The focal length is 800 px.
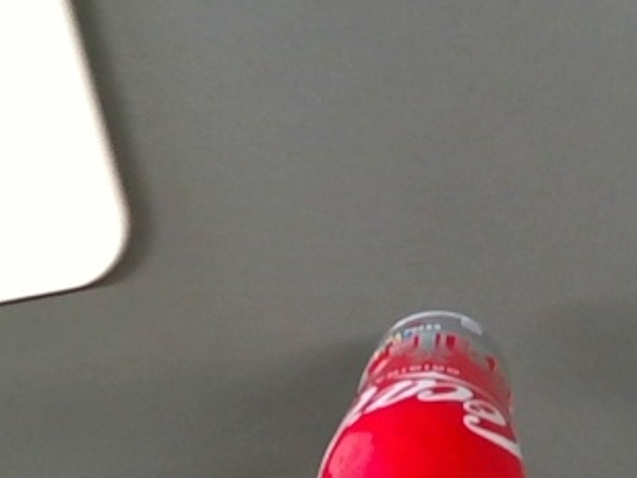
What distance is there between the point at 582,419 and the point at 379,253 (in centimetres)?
13.8

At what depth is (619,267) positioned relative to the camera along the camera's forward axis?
0.39 meters

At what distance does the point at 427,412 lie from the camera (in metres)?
0.17

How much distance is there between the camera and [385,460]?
158mm

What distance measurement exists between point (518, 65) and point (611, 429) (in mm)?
194

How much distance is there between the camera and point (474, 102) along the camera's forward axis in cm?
38.7

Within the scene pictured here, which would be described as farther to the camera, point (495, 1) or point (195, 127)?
point (195, 127)

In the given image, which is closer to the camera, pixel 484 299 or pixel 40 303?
pixel 484 299

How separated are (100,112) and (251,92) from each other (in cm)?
7.5

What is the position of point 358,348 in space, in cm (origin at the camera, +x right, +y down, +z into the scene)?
(2.2, 5.7, 41.3)

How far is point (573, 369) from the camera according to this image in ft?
1.30

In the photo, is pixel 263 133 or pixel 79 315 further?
pixel 79 315

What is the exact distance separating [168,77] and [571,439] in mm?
275

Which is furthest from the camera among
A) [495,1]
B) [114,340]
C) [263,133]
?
[114,340]

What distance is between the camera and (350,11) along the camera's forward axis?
39.1 centimetres

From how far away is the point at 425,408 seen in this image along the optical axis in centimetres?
17.3

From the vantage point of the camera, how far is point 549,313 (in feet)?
1.30

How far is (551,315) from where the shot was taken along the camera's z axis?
0.40m

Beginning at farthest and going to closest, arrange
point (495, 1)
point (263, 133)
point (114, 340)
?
point (114, 340) > point (263, 133) > point (495, 1)

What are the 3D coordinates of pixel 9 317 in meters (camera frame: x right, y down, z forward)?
(-0.157, 0.042, 0.438)

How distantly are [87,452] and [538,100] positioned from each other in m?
0.30

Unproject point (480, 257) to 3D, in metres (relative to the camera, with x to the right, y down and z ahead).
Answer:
(0.082, 0.009, 0.397)

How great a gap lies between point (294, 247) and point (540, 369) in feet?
0.46
